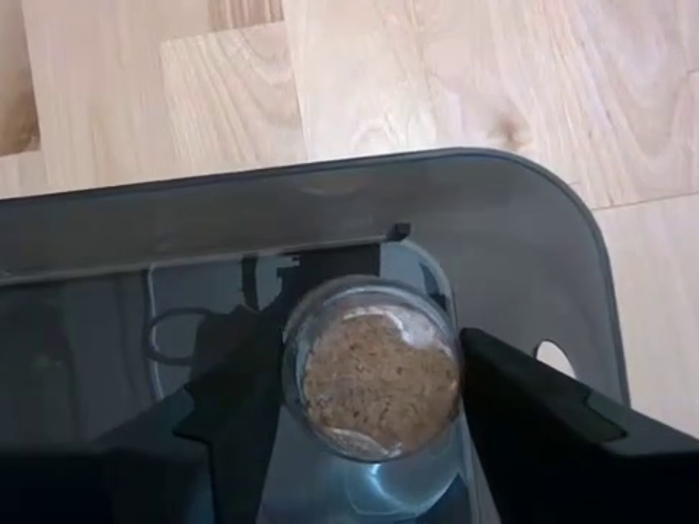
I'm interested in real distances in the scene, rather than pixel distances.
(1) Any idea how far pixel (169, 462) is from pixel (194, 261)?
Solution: about 122 millimeters
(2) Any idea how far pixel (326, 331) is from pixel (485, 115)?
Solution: about 116 millimeters
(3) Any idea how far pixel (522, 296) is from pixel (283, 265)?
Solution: about 84 millimeters
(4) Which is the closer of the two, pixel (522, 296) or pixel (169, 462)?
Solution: pixel (169, 462)
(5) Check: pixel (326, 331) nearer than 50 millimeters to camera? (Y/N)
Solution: N
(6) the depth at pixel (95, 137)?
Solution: about 162 millimeters
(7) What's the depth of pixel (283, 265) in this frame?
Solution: about 162 millimeters
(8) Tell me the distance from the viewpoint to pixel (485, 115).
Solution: about 170 millimeters
